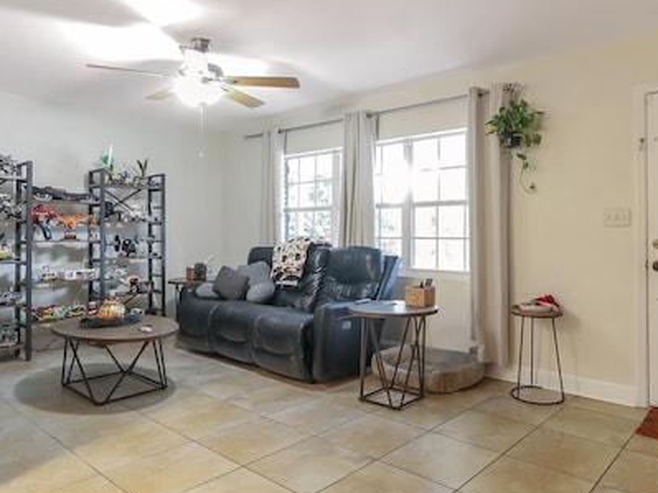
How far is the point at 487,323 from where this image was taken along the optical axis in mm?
3784

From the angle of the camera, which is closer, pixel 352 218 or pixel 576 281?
pixel 576 281

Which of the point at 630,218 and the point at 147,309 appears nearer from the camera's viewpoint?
the point at 630,218

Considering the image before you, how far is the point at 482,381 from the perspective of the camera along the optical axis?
3746 mm

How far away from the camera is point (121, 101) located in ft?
16.9

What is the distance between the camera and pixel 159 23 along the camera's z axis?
3128mm

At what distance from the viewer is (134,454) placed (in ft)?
9.11

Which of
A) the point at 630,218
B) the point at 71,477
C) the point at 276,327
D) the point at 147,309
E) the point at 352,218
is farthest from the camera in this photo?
the point at 147,309

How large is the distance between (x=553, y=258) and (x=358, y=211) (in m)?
1.82

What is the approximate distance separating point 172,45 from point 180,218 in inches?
118

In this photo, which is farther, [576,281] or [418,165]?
[418,165]

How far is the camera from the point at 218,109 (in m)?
5.38

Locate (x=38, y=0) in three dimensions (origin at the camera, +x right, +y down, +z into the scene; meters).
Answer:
(-1.56, -1.35, 2.91)

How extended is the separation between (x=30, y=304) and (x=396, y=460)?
3.79 meters

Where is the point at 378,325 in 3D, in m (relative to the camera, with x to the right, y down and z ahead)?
(0.44, 0.66, 4.29)

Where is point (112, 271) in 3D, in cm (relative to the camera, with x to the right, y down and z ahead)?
(-216, 24, 550)

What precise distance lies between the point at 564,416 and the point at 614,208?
4.53 feet

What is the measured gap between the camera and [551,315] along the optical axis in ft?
10.6

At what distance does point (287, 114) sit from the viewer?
5597mm

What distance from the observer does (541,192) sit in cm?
352

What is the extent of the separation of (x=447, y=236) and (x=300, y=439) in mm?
2136

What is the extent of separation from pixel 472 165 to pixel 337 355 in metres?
1.78

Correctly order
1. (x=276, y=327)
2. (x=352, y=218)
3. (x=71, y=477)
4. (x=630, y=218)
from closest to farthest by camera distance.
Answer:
(x=71, y=477) < (x=630, y=218) < (x=276, y=327) < (x=352, y=218)
